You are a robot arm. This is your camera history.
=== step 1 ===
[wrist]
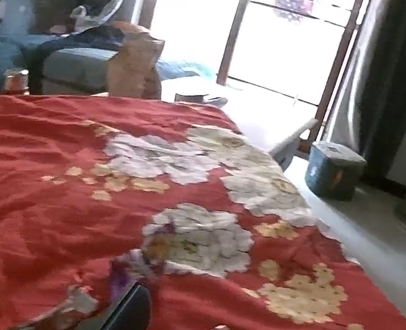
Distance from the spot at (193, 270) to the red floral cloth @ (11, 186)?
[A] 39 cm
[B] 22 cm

[B]

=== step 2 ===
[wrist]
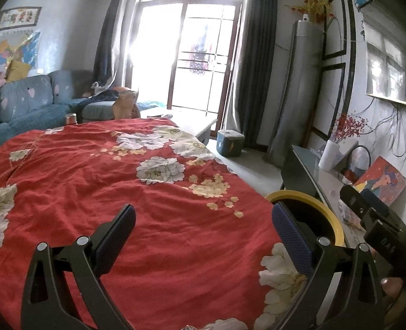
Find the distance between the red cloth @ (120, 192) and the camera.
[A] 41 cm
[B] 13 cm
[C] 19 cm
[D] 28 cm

[D]

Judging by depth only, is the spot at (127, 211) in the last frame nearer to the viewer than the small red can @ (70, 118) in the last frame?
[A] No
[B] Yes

[B]

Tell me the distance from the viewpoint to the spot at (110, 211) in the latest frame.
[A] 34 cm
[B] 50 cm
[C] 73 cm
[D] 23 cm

[D]

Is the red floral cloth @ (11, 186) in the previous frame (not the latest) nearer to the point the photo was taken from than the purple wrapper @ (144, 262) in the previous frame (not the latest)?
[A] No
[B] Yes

[A]

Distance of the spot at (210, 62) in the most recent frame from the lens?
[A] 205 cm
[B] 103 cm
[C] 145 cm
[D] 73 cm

[A]

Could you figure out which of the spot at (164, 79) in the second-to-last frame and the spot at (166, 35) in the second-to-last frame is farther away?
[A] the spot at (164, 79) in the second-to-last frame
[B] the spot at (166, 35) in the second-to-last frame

[B]

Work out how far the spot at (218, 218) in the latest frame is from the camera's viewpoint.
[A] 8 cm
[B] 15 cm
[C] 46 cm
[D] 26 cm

[D]

